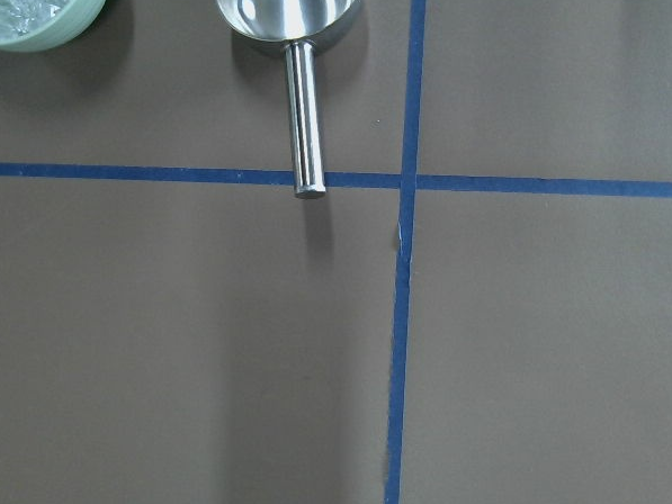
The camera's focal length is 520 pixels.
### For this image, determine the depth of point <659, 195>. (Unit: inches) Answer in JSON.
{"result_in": 13.2}

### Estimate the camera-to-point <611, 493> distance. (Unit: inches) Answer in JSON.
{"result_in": 13.2}

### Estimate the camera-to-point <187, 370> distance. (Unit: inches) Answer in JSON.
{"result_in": 14.6}

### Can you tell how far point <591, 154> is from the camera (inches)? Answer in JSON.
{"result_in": 13.4}

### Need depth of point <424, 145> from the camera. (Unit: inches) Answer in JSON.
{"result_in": 13.9}

